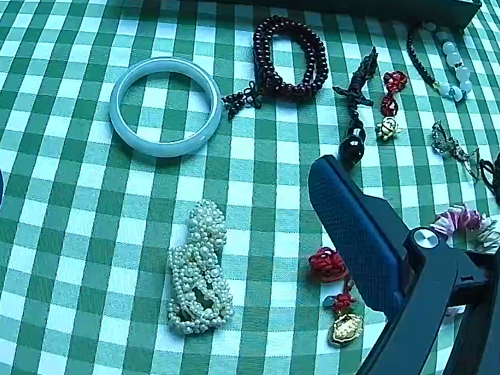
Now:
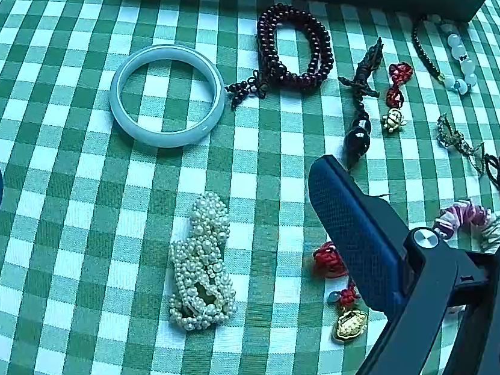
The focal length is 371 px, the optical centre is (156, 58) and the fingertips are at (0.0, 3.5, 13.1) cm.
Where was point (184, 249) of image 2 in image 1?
[182, 255]
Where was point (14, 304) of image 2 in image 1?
[17, 309]
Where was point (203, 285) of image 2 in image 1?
[200, 290]
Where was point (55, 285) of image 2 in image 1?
[57, 290]
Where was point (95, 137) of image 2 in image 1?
[96, 147]
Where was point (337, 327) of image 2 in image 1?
[333, 330]
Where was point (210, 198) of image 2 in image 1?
[207, 206]
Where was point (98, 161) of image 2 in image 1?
[99, 171]
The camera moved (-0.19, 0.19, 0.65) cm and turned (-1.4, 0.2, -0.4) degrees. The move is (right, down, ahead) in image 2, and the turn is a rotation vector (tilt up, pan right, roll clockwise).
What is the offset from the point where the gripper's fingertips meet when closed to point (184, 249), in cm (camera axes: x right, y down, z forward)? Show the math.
Match in image 1: (182, 255)
Lens distortion: too large to triangulate
Estimated depth ≈ 15.9 cm
Right of the camera ≈ 1.3 cm
Down from the camera ≈ 9.1 cm
Offset = (right, down, depth) - fingertips = (1.3, 9.1, 15.9) - (0.0, 3.5, 13.1) = (1.3, 5.6, 2.8) cm
Between the fingers? no
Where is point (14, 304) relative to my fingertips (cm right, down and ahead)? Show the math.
Match in image 1: (17, 309)
Lens distortion: too large to triangulate
Estimated depth ≈ 15.2 cm
Right of the camera ≈ -7.5 cm
Down from the camera ≈ 12.9 cm
Offset = (right, down, depth) - fingertips = (-7.5, 12.9, 15.2) - (0.0, 3.5, 13.1) = (-7.5, 9.4, 2.1) cm
Between the fingers? no
